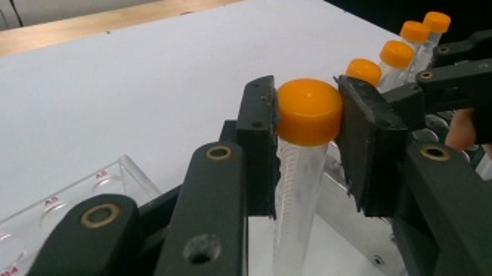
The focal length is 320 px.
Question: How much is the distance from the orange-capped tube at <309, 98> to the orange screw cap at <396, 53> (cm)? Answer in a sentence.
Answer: A string stretched from the orange-capped tube at <309, 98> to the orange screw cap at <396, 53> would measure 15.4 centimeters.

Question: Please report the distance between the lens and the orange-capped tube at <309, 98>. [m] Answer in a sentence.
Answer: The range from the camera to the orange-capped tube at <309, 98> is 0.088 meters.

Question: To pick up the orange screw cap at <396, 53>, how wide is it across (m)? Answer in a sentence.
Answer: Side to side, the width of the orange screw cap at <396, 53> is about 0.020 meters.

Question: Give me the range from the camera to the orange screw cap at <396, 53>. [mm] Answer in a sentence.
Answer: Along the camera's viewing axis, the orange screw cap at <396, 53> is 219 millimeters out.

